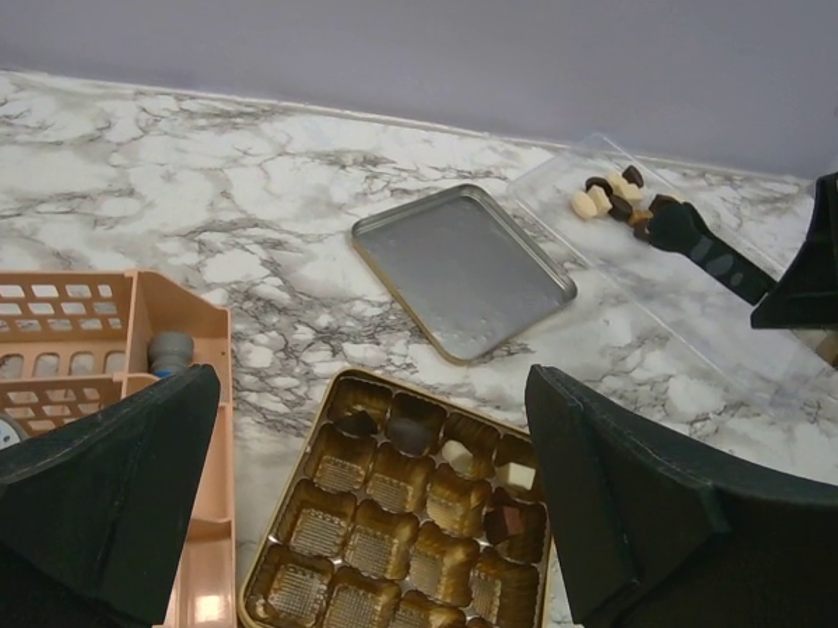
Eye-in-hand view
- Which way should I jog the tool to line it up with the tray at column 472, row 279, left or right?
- Right
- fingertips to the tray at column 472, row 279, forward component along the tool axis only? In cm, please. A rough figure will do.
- 31 centimetres
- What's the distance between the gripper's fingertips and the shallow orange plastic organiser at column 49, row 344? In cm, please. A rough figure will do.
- 37 centimetres
